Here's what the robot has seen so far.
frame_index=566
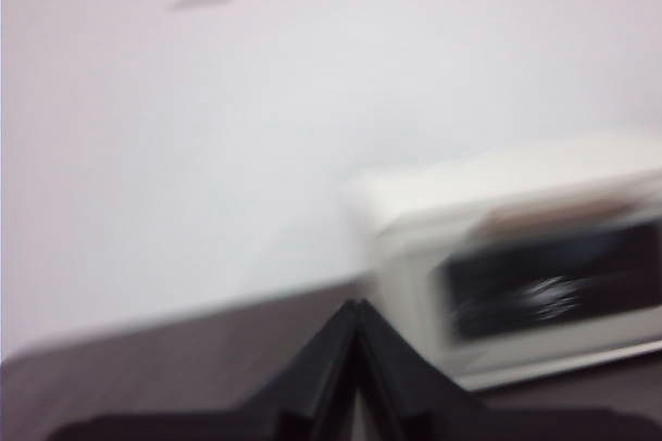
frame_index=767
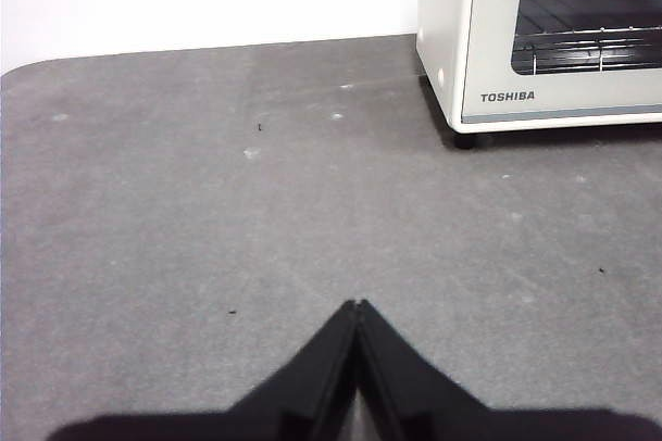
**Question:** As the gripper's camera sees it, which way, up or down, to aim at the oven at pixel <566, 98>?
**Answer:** Up.

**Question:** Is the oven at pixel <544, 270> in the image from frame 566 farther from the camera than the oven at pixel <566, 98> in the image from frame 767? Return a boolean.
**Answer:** True

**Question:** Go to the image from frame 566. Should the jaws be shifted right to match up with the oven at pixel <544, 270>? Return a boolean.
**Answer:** True

